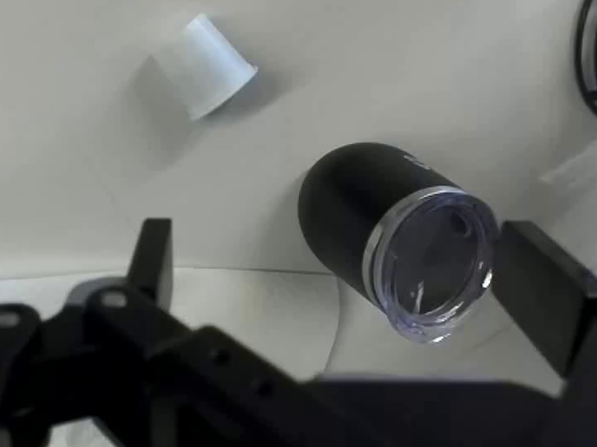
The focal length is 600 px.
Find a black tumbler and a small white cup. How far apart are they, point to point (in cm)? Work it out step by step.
Black tumbler: at (362, 204), depth ≈ 34.9 cm
Small white cup: at (205, 68), depth ≈ 33.4 cm
Gap in the image plane ≈ 11.8 cm
Depth gap = 34.9 - 33.4 = 1.5 cm
Total distance = √(gap in the image plane² + depth gap²) = √(11.8² + 1.5²) = 11.9 cm
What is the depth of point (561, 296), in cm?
12.8
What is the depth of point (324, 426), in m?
0.07
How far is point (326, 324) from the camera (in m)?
0.46
